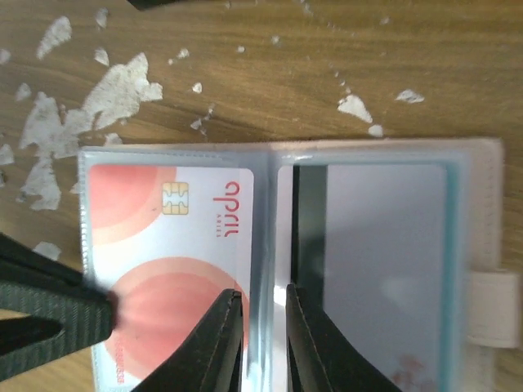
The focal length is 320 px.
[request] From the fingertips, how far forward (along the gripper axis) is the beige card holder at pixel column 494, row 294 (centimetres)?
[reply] Around 0.7 cm forward.
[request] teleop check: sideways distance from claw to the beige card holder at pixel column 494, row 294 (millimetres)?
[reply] 75 mm to the right, roughly.
